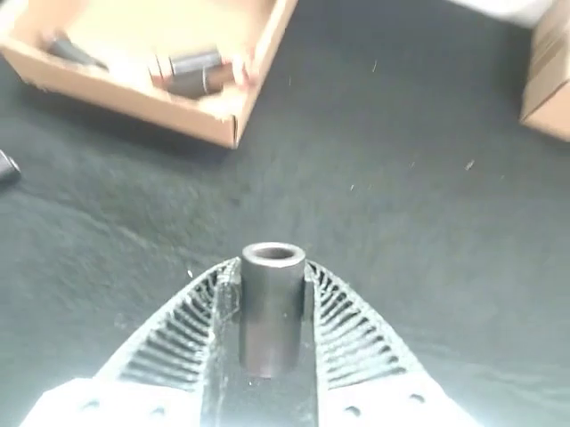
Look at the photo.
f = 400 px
1. Depth to the short dark grey metal sleeve near (272, 307), please.
(1) 11.3 centimeters (2) 22.4 centimeters
1
2. Estimate the distance between the camera and the point at (345, 312).
(1) 10.2 centimeters (2) 7.0 centimeters
1
3. Estimate the distance between the camera and the point at (67, 74).
(1) 33.8 centimeters (2) 16.4 centimeters (3) 23.6 centimeters (4) 48.6 centimeters
3
4. Distance from the short dark grey metal sleeve near (272, 307) to the point at (20, 112)?
(1) 130.7 centimeters (2) 23.0 centimeters (3) 41.0 centimeters (4) 73.2 centimeters
2
5. How much distance separates the camera from the point at (378, 132)?
(1) 27.9 centimeters (2) 59.3 centimeters
1
6. Along the viewing direction, how far away is the point at (148, 269)?
(1) 10.4 centimeters (2) 22.8 centimeters
2
7. For this image, determine the depth of the point at (527, 189).
(1) 27.9 centimeters (2) 44.5 centimeters (3) 70.9 centimeters (4) 112.9 centimeters
1
8. What's the depth to the point at (20, 112)?
(1) 41.2 centimeters (2) 68.6 centimeters (3) 24.8 centimeters
3
